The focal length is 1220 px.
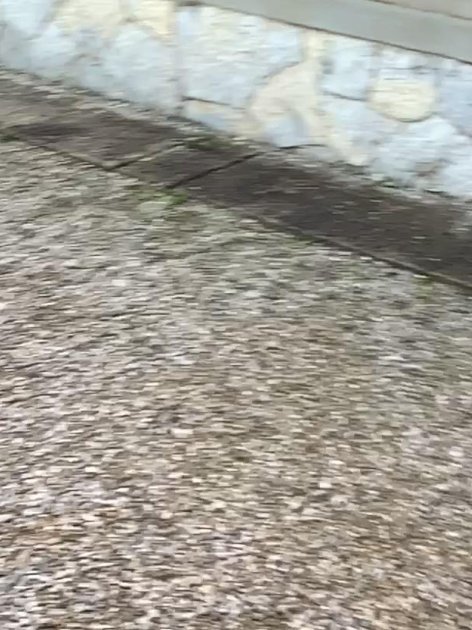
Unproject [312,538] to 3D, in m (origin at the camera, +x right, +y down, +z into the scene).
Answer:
(0.16, 0.47, 2.62)

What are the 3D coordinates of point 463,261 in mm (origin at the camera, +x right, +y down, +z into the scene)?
(752, -175, 4013)

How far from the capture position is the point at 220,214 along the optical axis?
4.32m

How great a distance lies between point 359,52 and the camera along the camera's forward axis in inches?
183

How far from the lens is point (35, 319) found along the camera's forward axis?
3499 mm

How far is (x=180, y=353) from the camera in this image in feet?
11.0

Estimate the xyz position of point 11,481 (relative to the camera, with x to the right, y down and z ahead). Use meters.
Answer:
(-0.48, 0.36, 2.76)

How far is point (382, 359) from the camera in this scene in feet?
11.2

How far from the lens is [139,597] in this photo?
2.43m

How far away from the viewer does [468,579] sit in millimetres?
2522

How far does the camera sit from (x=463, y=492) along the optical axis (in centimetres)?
281

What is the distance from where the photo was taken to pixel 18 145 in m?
4.88
